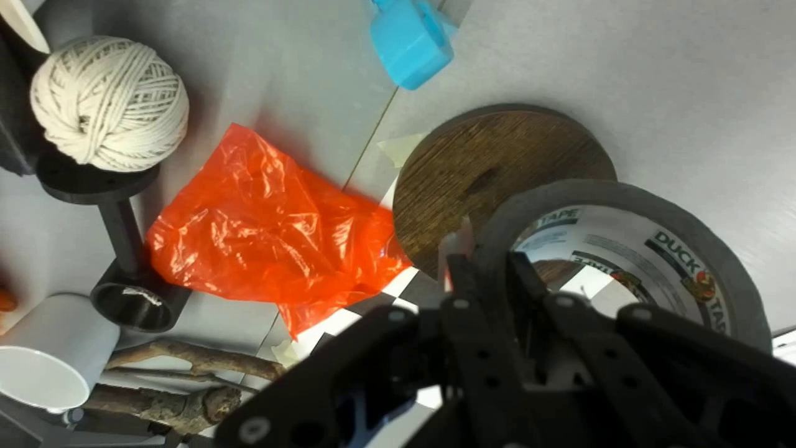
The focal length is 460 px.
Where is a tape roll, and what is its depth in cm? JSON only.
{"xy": [601, 224], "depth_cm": 19.5}
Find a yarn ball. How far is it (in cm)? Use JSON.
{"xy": [109, 97], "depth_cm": 24.5}
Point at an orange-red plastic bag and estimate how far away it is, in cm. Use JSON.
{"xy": [261, 235], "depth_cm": 36.0}
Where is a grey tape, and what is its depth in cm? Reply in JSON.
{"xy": [568, 193], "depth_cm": 18.9}
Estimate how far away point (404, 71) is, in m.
0.185
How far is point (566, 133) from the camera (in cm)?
31.2
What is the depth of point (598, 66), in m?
0.294
